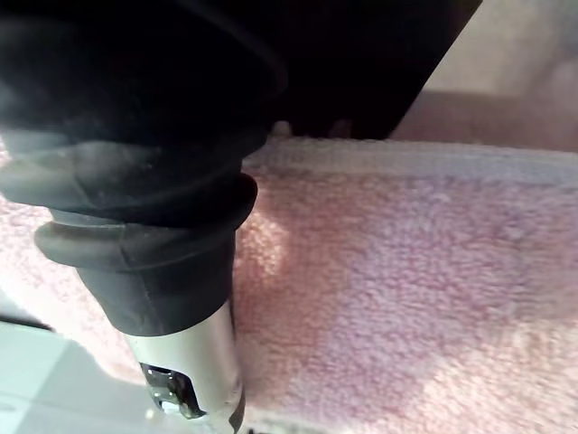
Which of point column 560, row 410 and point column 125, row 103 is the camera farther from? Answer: Point column 560, row 410.
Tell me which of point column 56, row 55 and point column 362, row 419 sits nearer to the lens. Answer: Point column 56, row 55.
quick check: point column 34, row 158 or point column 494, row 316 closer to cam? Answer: Point column 34, row 158.
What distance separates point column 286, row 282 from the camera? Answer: 0.097 meters.
